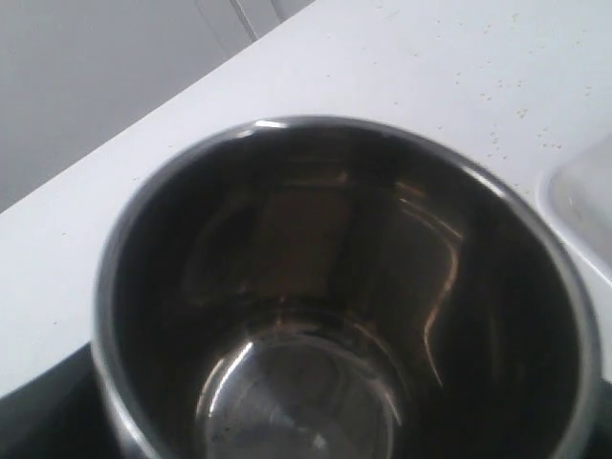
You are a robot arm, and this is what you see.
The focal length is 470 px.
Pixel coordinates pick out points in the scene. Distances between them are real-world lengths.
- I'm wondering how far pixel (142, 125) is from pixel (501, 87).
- 29.4 centimeters
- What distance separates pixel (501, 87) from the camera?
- 31.1 centimeters
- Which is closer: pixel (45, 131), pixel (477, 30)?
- Pixel (477, 30)
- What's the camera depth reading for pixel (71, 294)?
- 35.0 centimeters
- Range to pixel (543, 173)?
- 27.1 centimeters
